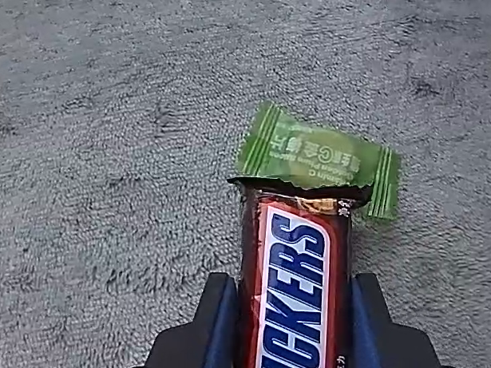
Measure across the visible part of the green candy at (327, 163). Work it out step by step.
True size: about 4.8 cm
Edges: (245, 135), (398, 187)
Apparent size = sqrt((398 - 245)^2 + (187 - 135)^2) = 162 px
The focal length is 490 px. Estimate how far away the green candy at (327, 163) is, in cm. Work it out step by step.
Depth = focal length * true size / apparent size = 490 * 4.8 / 162 = 14.5 cm
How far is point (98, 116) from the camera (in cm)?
14.5
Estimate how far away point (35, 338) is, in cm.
11.2
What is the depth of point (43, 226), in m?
0.126
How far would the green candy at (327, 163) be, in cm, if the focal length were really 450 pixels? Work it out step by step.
Depth = focal length * true size / apparent size = 450 * 4.8 / 162 = 13.3 cm
